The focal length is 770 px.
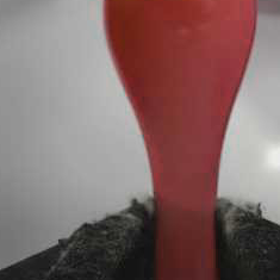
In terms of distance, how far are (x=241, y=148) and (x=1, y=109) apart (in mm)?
69

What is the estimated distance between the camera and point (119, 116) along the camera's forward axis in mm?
227

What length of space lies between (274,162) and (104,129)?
1.99 inches

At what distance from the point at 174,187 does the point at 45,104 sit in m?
0.074

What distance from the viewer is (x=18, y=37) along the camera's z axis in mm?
220

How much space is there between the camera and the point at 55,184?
228 mm

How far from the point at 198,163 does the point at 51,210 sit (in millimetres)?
72

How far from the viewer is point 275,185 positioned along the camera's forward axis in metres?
0.219

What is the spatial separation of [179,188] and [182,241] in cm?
1.2

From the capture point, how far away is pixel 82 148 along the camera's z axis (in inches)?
9.03

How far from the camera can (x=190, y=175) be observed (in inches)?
6.55

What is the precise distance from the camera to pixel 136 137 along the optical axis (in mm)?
227

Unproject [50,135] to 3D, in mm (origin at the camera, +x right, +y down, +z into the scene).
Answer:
(-26, -1, 228)

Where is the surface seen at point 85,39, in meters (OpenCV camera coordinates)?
(-0.015, -0.028, 0.224)

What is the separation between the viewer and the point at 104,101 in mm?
228

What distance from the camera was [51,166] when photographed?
228 mm

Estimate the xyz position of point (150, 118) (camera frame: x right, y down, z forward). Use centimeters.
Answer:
(0.2, -0.5, 17.4)

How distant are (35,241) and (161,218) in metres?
0.070
